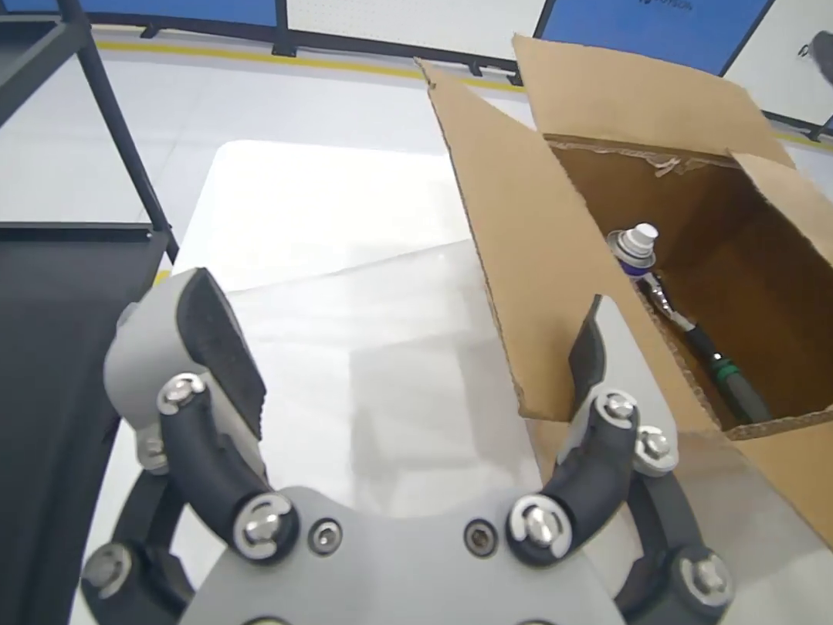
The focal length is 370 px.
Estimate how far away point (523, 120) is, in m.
2.027
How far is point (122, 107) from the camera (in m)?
1.477
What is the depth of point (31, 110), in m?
1.348
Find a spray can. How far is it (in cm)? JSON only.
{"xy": [639, 245], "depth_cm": 29.8}
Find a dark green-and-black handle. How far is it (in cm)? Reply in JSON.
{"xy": [705, 347], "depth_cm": 35.3}
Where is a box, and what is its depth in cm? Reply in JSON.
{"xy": [517, 242], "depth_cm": 17.6}
